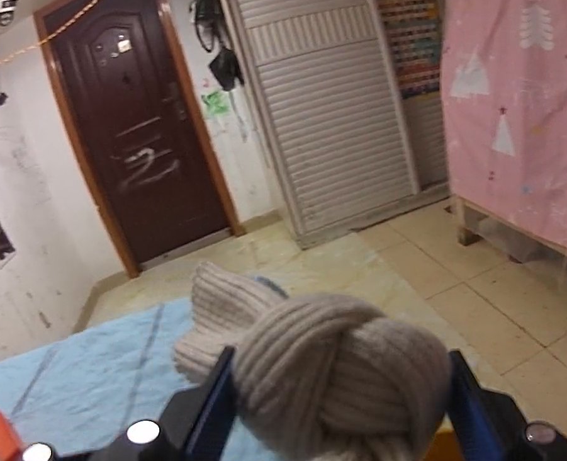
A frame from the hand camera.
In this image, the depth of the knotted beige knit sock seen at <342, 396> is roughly 0.3 ft.
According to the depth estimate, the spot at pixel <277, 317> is 0.3 ft from the camera.
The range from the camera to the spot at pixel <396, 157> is 6.8 ft.
